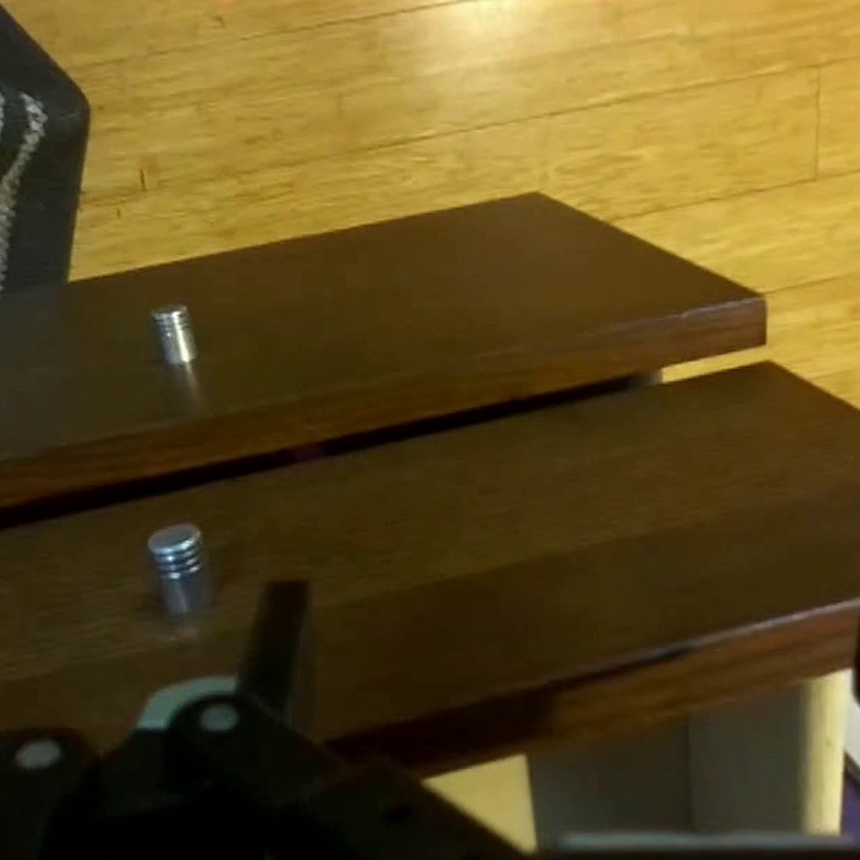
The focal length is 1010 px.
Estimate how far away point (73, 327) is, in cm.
39.3
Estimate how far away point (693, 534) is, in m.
0.223
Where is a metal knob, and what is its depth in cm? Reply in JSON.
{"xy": [178, 549], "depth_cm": 22.3}
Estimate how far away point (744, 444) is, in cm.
25.7
